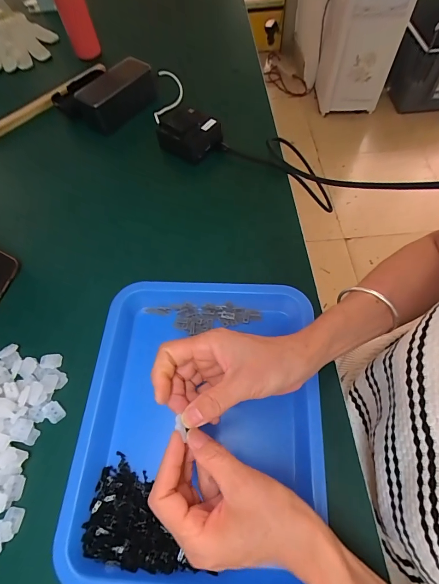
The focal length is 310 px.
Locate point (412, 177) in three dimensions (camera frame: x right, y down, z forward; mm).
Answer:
(864, -505, 1419)

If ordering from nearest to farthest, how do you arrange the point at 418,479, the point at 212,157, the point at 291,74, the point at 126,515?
the point at 418,479 → the point at 126,515 → the point at 212,157 → the point at 291,74

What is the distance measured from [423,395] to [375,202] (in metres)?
1.274

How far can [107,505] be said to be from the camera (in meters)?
0.275

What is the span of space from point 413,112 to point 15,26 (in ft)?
5.245

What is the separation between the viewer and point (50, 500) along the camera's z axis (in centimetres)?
30.2

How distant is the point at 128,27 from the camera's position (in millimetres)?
927

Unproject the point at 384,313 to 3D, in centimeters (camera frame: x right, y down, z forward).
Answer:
(16.0, 2.2, 30.0)

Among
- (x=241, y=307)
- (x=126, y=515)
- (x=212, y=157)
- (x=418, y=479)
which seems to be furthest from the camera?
(x=212, y=157)

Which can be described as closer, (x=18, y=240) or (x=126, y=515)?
(x=126, y=515)

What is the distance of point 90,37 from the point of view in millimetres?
629

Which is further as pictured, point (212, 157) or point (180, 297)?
point (212, 157)

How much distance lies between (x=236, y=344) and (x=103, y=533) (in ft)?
0.674

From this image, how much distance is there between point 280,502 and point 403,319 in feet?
0.700

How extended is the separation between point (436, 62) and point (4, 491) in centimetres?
192.1

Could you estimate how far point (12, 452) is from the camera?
300 mm

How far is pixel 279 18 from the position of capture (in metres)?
1.726

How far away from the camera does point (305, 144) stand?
147.8 centimetres

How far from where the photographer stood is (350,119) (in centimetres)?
154.4

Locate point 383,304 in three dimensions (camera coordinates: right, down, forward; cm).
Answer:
(15.7, 1.3, 29.6)

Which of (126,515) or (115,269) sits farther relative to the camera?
(115,269)

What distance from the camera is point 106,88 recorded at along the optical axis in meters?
0.523

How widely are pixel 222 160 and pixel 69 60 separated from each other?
0.431 m
